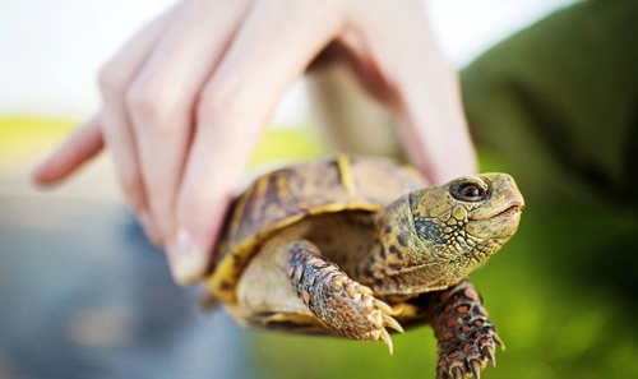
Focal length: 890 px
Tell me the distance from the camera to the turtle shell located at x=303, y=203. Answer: 30.3 centimetres.
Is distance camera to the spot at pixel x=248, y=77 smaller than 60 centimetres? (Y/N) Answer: Y.
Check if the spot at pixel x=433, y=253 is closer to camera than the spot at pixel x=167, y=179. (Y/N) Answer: Y.
